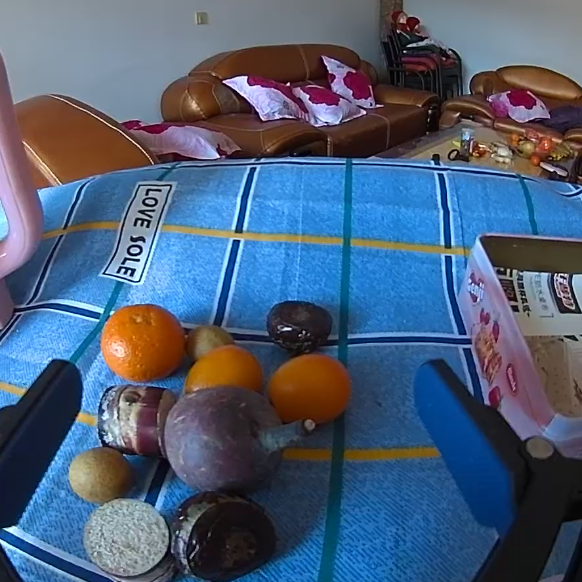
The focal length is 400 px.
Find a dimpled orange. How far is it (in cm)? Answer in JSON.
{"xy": [142, 342], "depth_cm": 19.5}
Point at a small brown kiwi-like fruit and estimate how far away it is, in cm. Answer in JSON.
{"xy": [99, 474], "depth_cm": 14.0}
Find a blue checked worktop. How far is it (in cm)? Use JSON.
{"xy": [390, 207], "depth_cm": 28.6}
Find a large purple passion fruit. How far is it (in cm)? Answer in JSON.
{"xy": [222, 440], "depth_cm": 13.1}
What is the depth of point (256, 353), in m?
0.227
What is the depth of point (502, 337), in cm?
16.7
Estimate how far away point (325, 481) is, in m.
0.151
